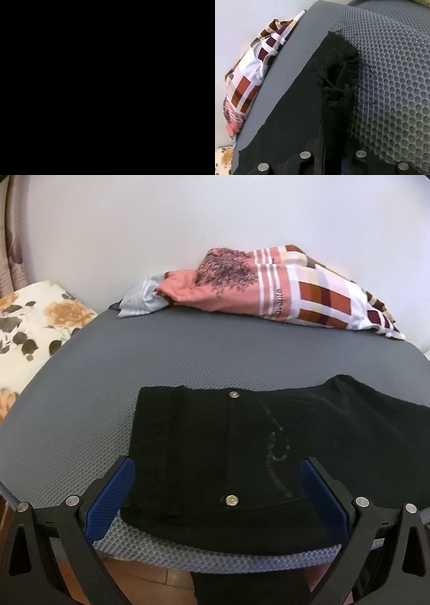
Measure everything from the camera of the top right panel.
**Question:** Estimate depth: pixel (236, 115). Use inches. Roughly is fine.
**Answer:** It's 23 inches away.

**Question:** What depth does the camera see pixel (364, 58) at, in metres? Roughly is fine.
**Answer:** The camera is 0.14 metres from pixel (364, 58).

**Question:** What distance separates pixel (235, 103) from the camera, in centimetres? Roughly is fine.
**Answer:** About 57 centimetres from the camera.

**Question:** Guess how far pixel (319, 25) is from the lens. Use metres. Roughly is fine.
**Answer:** Its depth is about 0.28 metres.

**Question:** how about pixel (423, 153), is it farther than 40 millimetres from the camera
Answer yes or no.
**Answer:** yes

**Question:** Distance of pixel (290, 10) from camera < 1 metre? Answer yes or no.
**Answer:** yes

